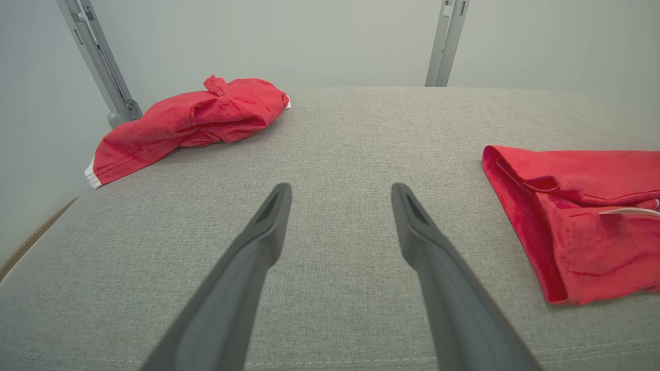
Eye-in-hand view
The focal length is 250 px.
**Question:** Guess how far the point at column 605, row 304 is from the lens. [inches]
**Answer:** 7.3 inches

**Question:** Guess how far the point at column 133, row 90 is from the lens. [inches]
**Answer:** 32.0 inches

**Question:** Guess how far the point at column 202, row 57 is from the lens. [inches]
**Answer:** 29.8 inches

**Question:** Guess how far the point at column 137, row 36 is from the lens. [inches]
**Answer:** 28.0 inches

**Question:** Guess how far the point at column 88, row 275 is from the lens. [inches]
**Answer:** 7.9 inches

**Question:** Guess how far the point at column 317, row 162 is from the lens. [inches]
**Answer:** 11.5 inches

